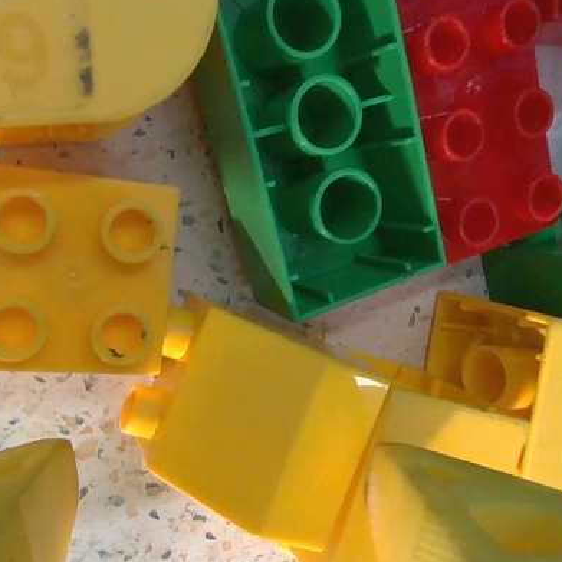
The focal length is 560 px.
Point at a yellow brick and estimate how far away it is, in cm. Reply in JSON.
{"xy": [256, 426], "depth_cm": 9.2}
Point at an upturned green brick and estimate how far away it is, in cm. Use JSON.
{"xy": [328, 124], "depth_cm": 9.7}
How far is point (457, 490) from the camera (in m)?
0.072
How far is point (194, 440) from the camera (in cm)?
9.5
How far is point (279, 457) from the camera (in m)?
0.090
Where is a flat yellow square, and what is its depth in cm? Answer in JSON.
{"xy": [68, 282], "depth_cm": 8.6}
